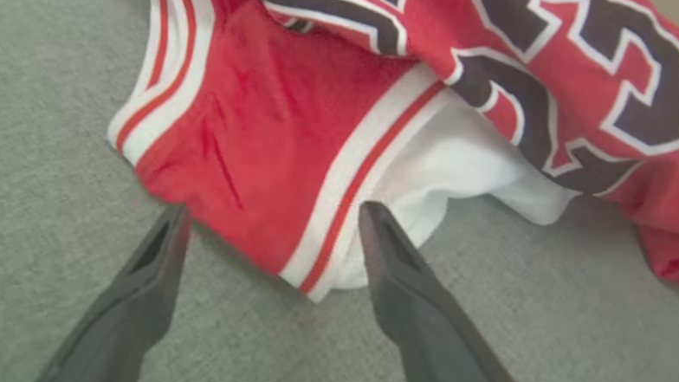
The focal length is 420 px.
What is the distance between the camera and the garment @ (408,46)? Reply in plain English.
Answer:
About 5.3 inches from the camera.
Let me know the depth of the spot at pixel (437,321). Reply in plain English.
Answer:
It's 3.1 inches away.
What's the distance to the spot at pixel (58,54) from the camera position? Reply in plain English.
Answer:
Roughly 6.8 inches from the viewpoint.
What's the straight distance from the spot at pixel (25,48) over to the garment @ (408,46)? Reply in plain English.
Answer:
They're about 6.5 inches apart.
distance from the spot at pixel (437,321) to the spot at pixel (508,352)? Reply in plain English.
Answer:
About 4.1 inches apart.
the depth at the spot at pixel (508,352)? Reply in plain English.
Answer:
About 6.4 inches from the camera.
